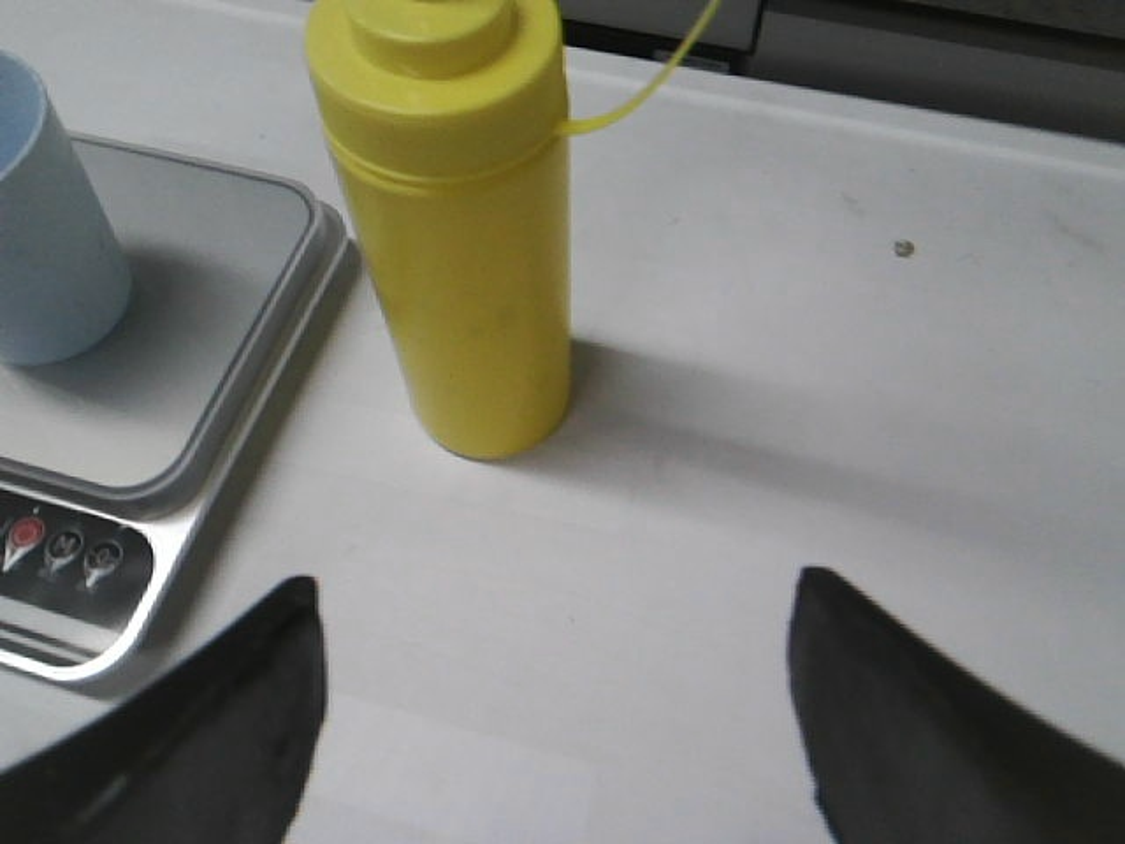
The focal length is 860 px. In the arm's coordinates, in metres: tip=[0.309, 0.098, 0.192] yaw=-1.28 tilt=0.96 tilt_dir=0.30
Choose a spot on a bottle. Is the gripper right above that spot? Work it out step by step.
Bottle: pixel (440, 92)
Where the gripper would land: (590, 838)
Offset right in the picture ≈ -0.028 m
Offset up in the picture ≈ 0.124 m
Picture right, in the arm's axes = (cos(yaw), sin(yaw)) = (cos(-1.28), sin(-1.28)) = (0.287, -0.958)
Picture up, in the arm's axes = (-sin(yaw), cos(yaw)) = (0.958, 0.287)
Move = offset right × picture right + offset up × picture up = -0.028 × (0.287, -0.958) + 0.124 × (0.958, 0.287) = (0.111, 0.062) m
Target = tip + move = (0.309, 0.098) + (0.111, 0.062) = (0.420, 0.160) m
Length of the move = √(0.111² + 0.062²) = 0.127 m
Lined up (within 0.02 m)? 0.127 ≥ 0.02, so no
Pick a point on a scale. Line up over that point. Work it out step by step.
Scale: pixel (127, 435)
Where the gripper would land: (590, 838)
Offset right in the picture ≈ -0.153 m
Offset up in the picture ≈ 0.119 m
Picture right, in the arm's axes = (cos(yaw), sin(yaw)) = (cos(-1.28), sin(-1.28)) = (0.287, -0.958)
Picture up, in the arm's axes = (-sin(yaw), cos(yaw)) = (0.958, 0.287)
Move = offset right × picture right + offset up × picture up = -0.153 × (0.287, -0.958) + 0.119 × (0.958, 0.287) = (0.070, 0.181) m
Target = tip + move = (0.309, 0.098) + (0.070, 0.181) = (0.379, 0.279) m
Length of the move = √(0.070² + 0.181²) = 0.194 m
Lined up before moving (within 0.02 m)? 0.194 ≥ 0.02, so no
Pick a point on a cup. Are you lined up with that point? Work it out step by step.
Cup: pixel (64, 271)
Where the gripper would land: (590, 838)
Offset right in the picture ≈ -0.160 m
Offset up in the picture ≈ 0.151 m
Picture right, in the arm's axes = (cos(yaw), sin(yaw)) = (cos(-1.28), sin(-1.28)) = (0.287, -0.958)
Picture up, in the arm's axes = (-sin(yaw), cos(yaw)) = (0.958, 0.287)
Move = offset right × picture right + offset up × picture up = -0.160 × (0.287, -0.958) + 0.151 × (0.958, 0.287) = (0.099, 0.197) m
Target = tip + move = (0.309, 0.098) + (0.099, 0.197) = (0.408, 0.295) m
Length of the move = √(0.099² + 0.197²) = 0.220 m
Lined up (within 0.02 m)? 0.220 ≥ 0.02, so no
